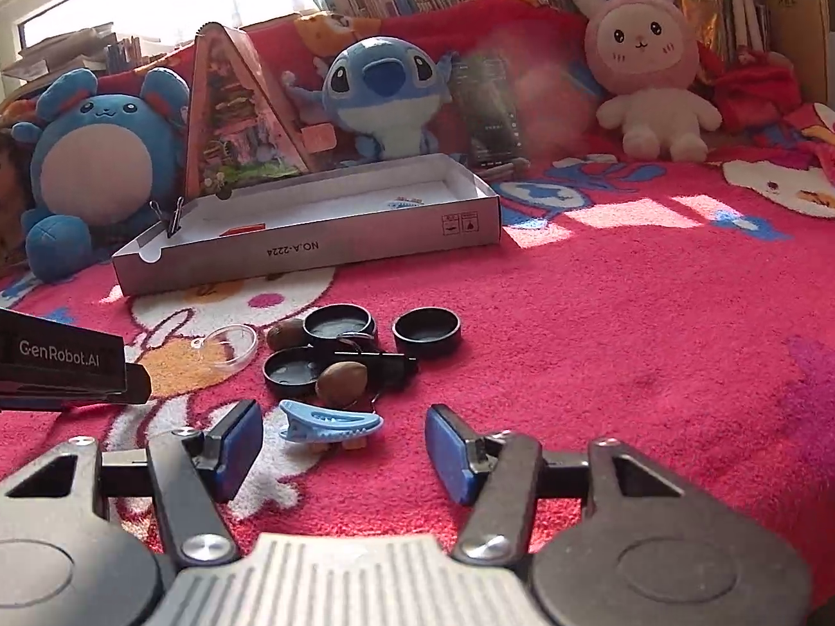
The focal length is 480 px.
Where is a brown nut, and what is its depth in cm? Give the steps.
Location: (341, 385)
Endpoints: (319, 398), (366, 367)
Size in the image = √((366 − 319)² + (398 − 367)²) = 56 px
Physical size ≈ 2.3 cm
Distance = focal length × physical size ÷ size in the image = 480 × 2.3 ÷ 56 = 19.7 cm
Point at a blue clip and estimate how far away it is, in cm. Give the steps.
Location: (309, 423)
Endpoints: (288, 420), (371, 433)
Size in the image = √((371 − 288)² + (433 − 420)²) = 84 px
Physical size ≈ 3.1 cm
Distance = focal length × physical size ÷ size in the image = 480 × 3.1 ÷ 84 = 17.7 cm
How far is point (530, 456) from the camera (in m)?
0.083
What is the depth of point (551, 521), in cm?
12.2
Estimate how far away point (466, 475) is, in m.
0.087
